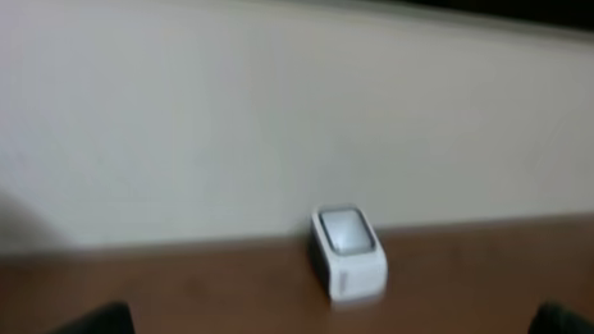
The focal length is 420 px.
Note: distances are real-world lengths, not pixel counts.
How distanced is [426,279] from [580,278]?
0.992 ft

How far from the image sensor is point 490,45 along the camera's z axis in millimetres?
662

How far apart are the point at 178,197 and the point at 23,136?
0.205m

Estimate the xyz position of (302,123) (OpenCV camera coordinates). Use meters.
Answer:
(0.010, -0.065, 0.631)

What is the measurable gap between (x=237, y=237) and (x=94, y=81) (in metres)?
0.309

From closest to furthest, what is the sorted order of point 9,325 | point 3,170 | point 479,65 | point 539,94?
1. point 9,325
2. point 3,170
3. point 479,65
4. point 539,94

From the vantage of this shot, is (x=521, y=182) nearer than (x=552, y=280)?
No

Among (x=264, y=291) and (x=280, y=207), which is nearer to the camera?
(x=264, y=291)

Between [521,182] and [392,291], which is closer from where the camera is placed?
[392,291]

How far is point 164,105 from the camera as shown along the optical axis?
1.854 ft

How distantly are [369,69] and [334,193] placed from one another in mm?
212

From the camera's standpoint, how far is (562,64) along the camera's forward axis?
721mm

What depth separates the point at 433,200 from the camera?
2.533 feet

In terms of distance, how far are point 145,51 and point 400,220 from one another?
512 millimetres

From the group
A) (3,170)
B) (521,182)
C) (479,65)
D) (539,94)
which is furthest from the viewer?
(521,182)

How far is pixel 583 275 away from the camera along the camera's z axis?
0.705m

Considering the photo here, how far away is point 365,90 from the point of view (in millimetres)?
635

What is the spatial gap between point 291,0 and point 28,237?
1.583 ft

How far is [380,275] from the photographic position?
22.82 inches

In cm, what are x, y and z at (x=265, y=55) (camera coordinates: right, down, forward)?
(-4.2, -15.1, 57.3)

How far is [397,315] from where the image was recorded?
56.7 centimetres

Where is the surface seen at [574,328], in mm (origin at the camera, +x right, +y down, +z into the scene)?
(53, 31, 74)

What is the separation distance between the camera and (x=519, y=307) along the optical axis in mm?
609
